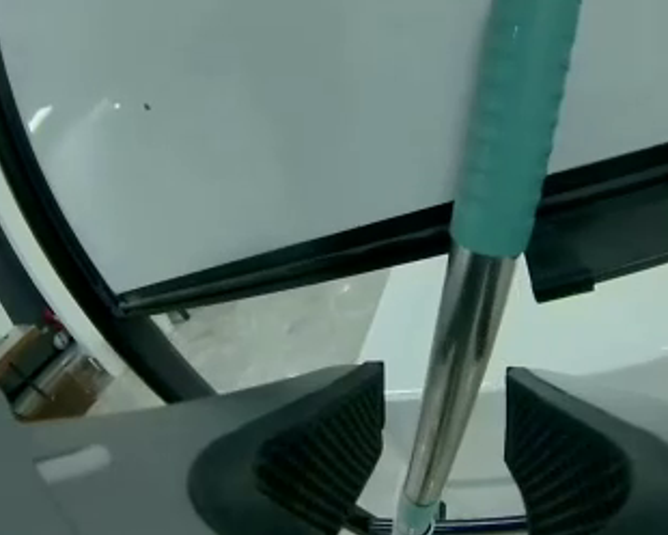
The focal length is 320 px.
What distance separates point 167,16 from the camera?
0.299 feet

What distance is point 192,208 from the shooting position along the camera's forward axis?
0.137m

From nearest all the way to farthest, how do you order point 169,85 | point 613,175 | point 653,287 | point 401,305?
point 613,175 < point 169,85 < point 653,287 < point 401,305

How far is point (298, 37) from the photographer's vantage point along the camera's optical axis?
8.1cm

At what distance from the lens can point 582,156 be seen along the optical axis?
0.072 meters

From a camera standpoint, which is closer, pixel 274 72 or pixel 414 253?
pixel 274 72

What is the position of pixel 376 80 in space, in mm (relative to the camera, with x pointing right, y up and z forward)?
(9, 51, 80)

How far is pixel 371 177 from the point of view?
3.90 inches

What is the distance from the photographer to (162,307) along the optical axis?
0.198 meters

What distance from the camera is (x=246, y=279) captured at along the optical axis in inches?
6.02

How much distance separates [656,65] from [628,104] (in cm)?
1.4

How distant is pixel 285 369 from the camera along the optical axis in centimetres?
154.0

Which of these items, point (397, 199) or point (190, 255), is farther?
point (190, 255)

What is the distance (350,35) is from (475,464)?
22.98 inches

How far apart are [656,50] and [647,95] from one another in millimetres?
13

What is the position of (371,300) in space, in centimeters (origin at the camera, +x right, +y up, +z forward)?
(17.7, -16.4, 160.5)

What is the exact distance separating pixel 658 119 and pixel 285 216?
5.03 inches

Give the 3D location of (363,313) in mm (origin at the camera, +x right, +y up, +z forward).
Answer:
(131, -219, 1567)

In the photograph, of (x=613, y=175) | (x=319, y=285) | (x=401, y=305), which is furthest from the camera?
(x=319, y=285)

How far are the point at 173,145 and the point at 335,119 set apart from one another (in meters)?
0.069

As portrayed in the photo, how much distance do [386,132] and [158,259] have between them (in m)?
0.138

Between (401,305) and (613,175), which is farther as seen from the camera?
(401,305)

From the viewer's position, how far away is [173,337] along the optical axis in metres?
2.335
